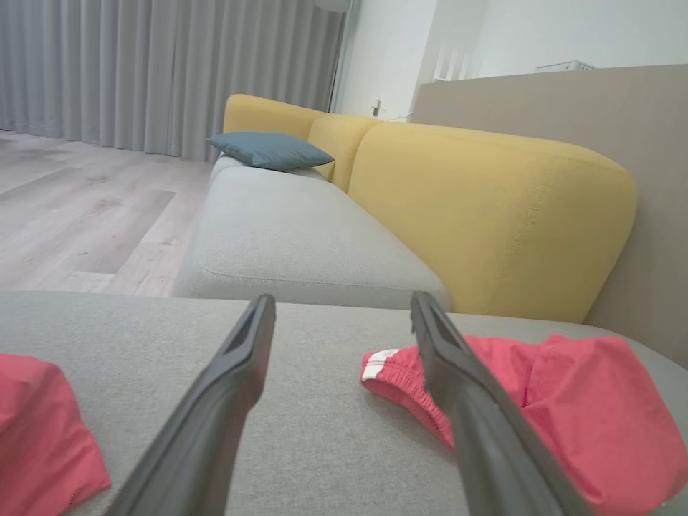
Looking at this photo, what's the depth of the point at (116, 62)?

about 9.7 feet

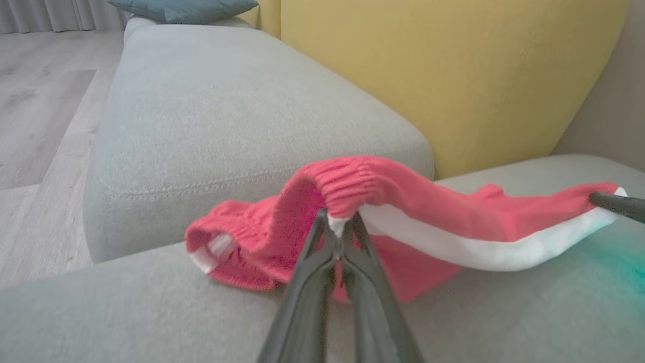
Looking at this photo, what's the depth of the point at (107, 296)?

about 0.6 feet

